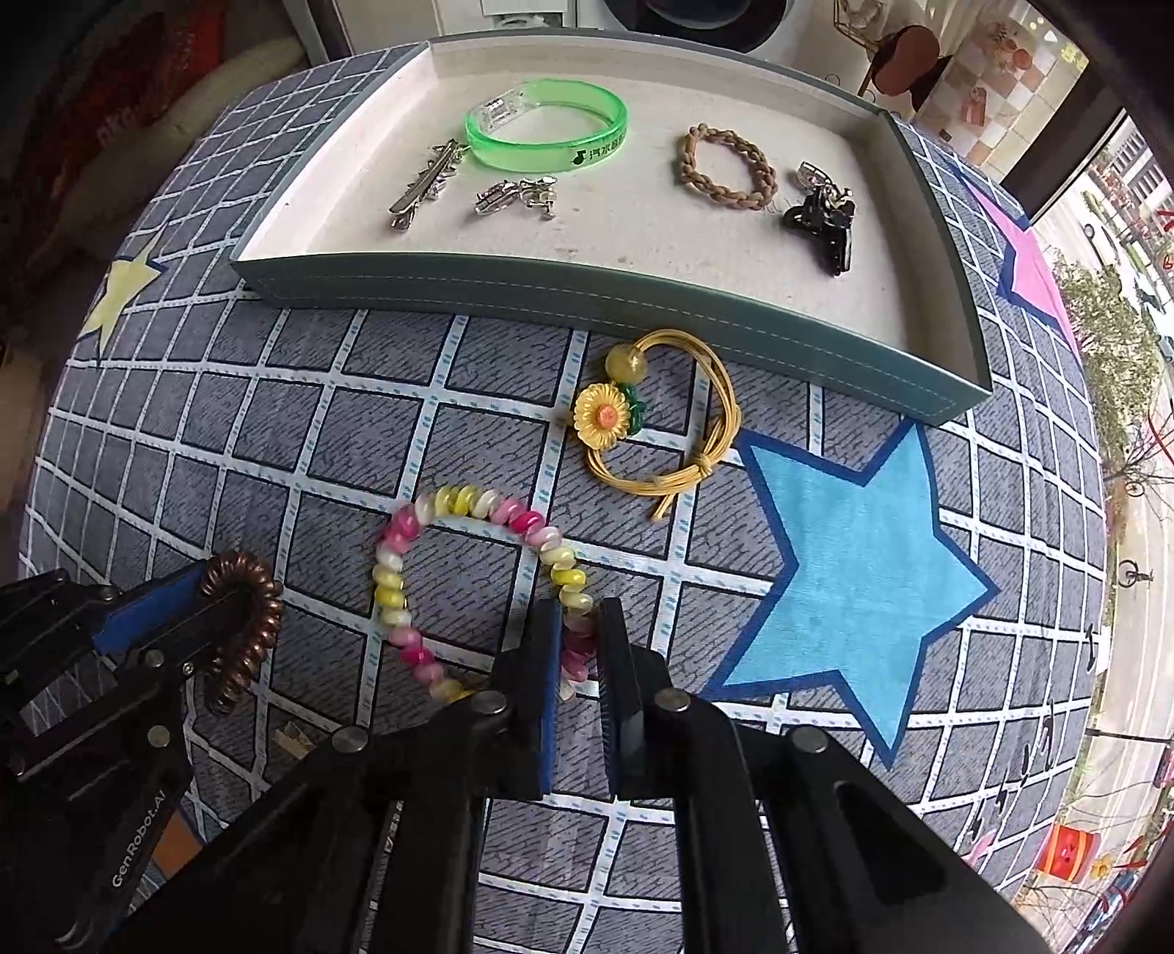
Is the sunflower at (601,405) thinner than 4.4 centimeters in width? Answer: yes
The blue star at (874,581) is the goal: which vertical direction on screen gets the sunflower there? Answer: down
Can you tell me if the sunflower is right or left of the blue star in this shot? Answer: left
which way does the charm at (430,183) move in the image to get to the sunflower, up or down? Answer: down
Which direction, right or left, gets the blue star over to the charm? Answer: left
